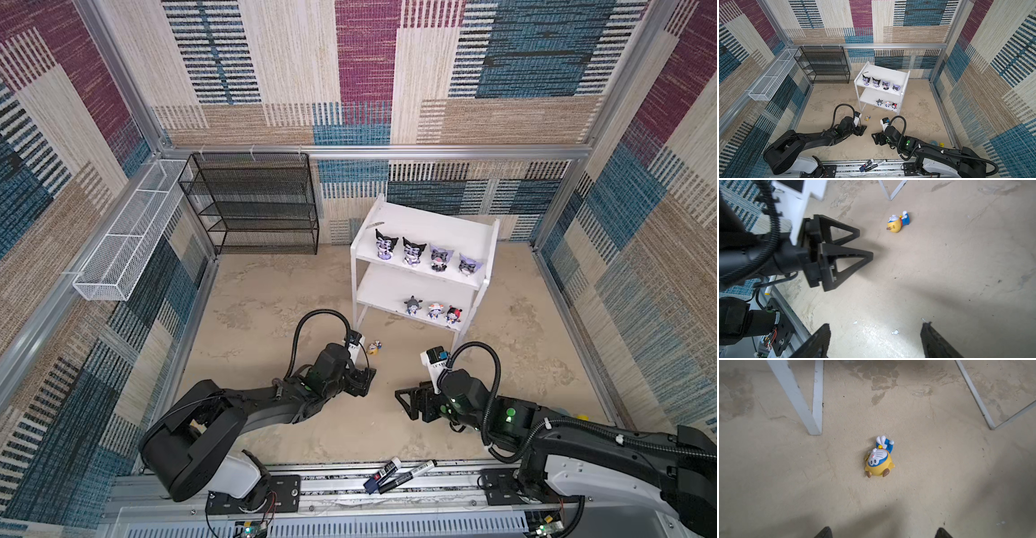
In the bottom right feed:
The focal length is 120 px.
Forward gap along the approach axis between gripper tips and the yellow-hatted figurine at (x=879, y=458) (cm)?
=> approximately 5.3 cm
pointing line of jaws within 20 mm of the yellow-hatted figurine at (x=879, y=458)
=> no
